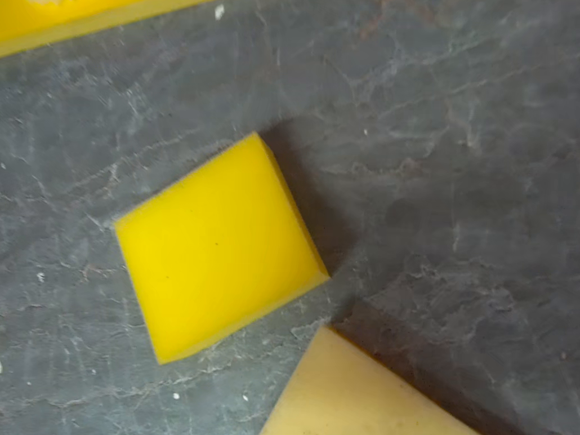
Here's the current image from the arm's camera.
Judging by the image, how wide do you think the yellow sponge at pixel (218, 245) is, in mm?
86 millimetres or so.

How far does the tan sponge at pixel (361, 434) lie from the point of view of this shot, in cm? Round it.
15 centimetres.

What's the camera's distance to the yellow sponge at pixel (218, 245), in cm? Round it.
The camera is 17 centimetres from the yellow sponge at pixel (218, 245).

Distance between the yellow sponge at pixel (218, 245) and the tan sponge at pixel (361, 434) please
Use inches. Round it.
That's roughly 4 inches.

